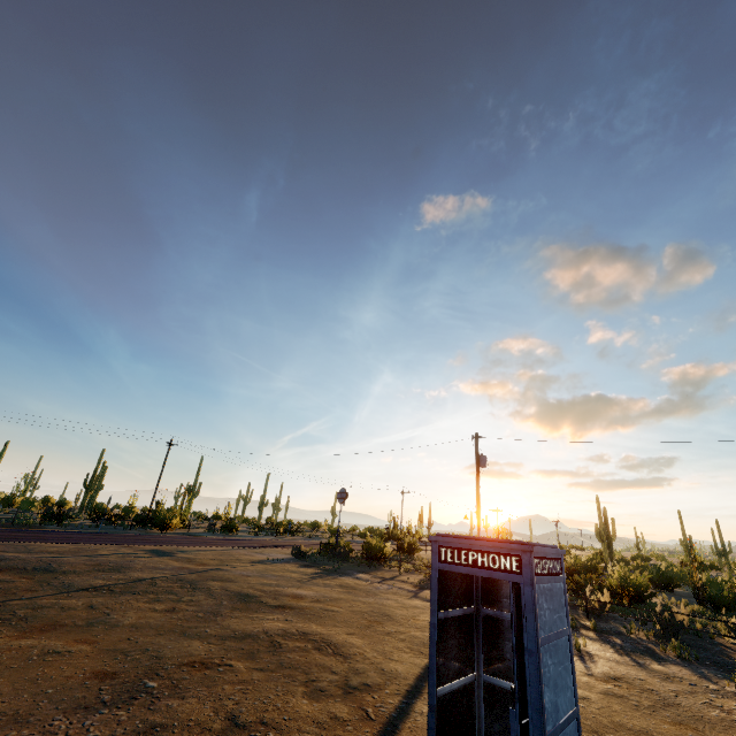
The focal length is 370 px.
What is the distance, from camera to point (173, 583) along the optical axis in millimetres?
13195

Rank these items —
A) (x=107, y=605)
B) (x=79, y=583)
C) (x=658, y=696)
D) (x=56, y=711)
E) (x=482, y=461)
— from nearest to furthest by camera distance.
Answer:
(x=56, y=711) < (x=658, y=696) < (x=107, y=605) < (x=79, y=583) < (x=482, y=461)

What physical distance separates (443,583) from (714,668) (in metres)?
12.4

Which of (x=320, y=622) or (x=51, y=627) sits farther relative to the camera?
(x=320, y=622)

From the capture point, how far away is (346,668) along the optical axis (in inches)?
292

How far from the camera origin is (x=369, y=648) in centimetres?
878

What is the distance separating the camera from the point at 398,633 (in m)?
10.2

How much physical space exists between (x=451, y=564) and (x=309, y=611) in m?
10.1

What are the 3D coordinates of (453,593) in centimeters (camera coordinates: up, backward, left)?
(-238, -388, -90)

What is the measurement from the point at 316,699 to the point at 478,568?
4.94 metres

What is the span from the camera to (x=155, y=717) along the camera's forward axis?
201 inches

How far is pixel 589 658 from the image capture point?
32.3ft

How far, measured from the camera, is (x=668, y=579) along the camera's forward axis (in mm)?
26500

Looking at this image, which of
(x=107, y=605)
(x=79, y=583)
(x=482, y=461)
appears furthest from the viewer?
(x=482, y=461)

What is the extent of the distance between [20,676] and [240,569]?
11661mm

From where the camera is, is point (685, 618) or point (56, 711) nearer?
point (56, 711)

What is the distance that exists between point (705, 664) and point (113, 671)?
15.0m

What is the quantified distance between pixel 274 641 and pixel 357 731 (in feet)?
13.1

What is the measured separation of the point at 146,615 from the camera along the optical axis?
9508 mm

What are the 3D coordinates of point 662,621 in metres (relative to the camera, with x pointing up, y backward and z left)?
(-9.64, -13.98, -11.21)

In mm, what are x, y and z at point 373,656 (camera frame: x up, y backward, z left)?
(-6464, -8258, -116)

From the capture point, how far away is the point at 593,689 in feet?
25.7

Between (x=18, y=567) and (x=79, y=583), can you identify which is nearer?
(x=79, y=583)
